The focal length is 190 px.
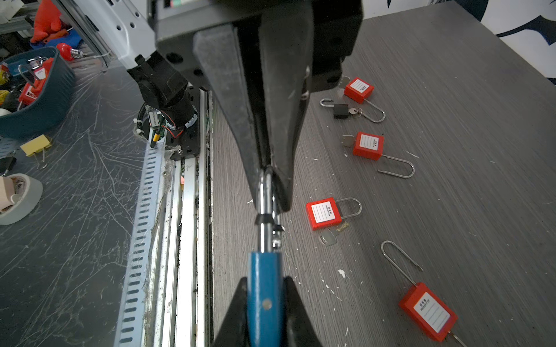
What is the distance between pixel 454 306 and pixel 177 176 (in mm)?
467

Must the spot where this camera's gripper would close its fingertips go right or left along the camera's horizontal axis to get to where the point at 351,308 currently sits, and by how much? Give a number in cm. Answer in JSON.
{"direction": "right", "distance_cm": 11.7}

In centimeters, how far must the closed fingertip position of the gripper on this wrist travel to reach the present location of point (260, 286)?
3.1

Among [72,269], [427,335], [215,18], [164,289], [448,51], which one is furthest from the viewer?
[448,51]

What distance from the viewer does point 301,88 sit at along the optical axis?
0.272ft

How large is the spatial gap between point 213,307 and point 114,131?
42.6cm

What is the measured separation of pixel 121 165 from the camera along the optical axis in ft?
1.335

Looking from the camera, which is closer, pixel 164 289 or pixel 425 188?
pixel 164 289

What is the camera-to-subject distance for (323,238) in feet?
1.008

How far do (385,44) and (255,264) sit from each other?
0.638m

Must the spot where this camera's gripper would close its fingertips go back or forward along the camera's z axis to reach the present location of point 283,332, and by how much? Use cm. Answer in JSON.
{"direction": "back", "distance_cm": 3.1}

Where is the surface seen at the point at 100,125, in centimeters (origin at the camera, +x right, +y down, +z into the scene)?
(-39.5, -11.2, 46.7)

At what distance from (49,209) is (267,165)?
51.2cm

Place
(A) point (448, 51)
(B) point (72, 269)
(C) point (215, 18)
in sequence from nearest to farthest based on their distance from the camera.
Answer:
(C) point (215, 18) < (B) point (72, 269) < (A) point (448, 51)

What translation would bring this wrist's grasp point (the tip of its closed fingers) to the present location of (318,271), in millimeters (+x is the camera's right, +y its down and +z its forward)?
(79, 83, 192)

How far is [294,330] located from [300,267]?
0.819 feet

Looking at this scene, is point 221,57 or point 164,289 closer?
point 221,57

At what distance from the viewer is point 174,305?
11.27 inches

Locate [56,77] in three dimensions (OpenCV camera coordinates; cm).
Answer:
(-53.5, -23.6, 49.8)

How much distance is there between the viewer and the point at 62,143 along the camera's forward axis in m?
0.452

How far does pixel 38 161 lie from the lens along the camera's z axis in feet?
1.430

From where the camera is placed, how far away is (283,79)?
0.267 ft

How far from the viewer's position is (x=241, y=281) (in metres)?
0.082

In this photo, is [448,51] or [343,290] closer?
[343,290]

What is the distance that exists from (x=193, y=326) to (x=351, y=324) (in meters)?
0.215

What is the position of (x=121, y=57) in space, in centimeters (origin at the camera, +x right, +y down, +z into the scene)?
(-21.2, -16.2, 28.6)

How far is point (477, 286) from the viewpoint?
260 mm
